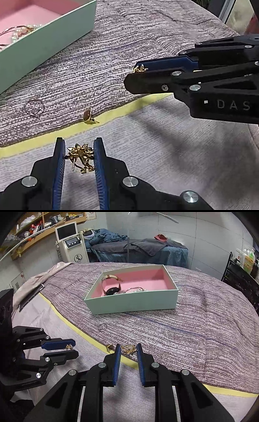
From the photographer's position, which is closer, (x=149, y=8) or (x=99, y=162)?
(x=99, y=162)

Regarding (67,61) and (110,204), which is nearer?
(110,204)

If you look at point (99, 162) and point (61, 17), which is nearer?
point (99, 162)

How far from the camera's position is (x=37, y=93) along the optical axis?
185 mm

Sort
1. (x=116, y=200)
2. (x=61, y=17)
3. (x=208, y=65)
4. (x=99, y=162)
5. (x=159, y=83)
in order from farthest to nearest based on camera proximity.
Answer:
(x=61, y=17) → (x=208, y=65) → (x=159, y=83) → (x=99, y=162) → (x=116, y=200)

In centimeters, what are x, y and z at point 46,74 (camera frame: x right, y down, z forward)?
(-9.0, -3.3, 20.3)

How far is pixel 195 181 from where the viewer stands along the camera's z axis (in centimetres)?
15.5

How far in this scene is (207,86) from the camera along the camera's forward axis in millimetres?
111

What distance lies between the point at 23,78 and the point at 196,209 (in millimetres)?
202

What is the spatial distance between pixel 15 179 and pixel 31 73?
0.401 feet

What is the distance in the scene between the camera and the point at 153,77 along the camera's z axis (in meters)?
0.154

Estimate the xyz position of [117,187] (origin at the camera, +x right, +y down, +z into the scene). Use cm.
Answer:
(-0.4, 3.7, 8.3)

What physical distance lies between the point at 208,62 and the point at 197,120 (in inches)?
2.51

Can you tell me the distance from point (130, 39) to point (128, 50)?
0.025 m

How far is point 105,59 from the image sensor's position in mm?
244

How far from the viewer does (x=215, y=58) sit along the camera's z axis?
6.49 inches

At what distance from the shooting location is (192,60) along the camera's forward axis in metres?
0.167

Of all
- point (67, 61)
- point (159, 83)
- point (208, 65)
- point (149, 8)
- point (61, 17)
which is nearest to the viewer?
point (159, 83)

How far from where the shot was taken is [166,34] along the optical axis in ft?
1.060

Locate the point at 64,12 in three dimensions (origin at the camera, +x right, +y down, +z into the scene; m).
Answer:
(-0.098, -0.147, 0.280)

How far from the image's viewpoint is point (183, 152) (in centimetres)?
17.7

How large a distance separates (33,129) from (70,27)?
134mm

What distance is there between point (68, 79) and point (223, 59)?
15.9 cm
